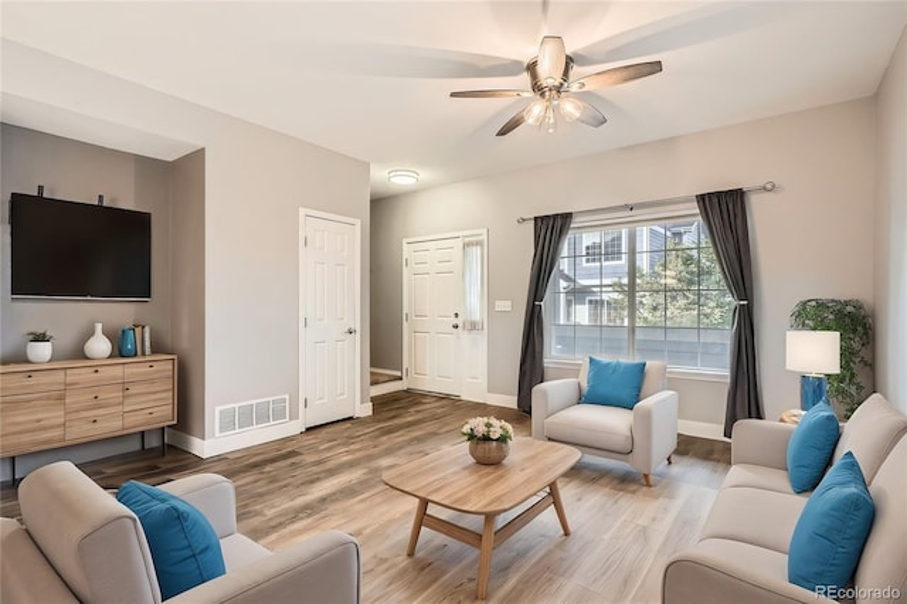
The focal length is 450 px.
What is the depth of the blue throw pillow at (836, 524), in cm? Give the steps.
Edge pixels: (852, 452), (803, 588)
Real size ~ 39.8 cm
Size in pixels = sqrt((852 - 803)**2 + (588 - 452)**2) = 145 px
Depth = focal length * real size / size in pixels = 450 * 39.8 / 145 = 123.5 cm
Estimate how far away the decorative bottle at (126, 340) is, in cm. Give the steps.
Edge pixels: (126, 326), (127, 357)
Real size ~ 25.8 cm
Size in pixels = sqrt((127 - 126)**2 + (357 - 326)**2) = 31 px
Depth = focal length * real size / size in pixels = 450 * 25.8 / 31 = 374.5 cm
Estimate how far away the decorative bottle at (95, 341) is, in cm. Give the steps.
Edge pixels: (97, 322), (97, 359)
Real size ~ 30.1 cm
Size in pixels = 359 - 322 = 37 px
Depth = focal length * real size / size in pixels = 450 * 30.1 / 37 = 366.1 cm
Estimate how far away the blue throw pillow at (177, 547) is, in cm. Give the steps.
Edge pixels: (128, 480), (180, 594)
Real size ~ 31.5 cm
Size in pixels = sqrt((180 - 128)**2 + (594 - 480)**2) = 125 px
Depth = focal length * real size / size in pixels = 450 * 31.5 / 125 = 113.4 cm
